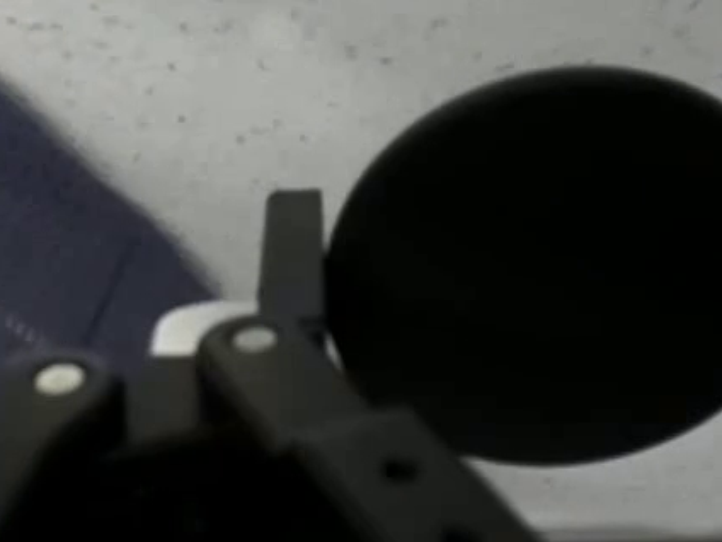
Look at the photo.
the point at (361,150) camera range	12.3 inches
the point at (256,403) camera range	4.5 inches
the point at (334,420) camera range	4.2 inches
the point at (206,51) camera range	11.7 inches
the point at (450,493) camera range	3.8 inches
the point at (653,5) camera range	11.3 inches
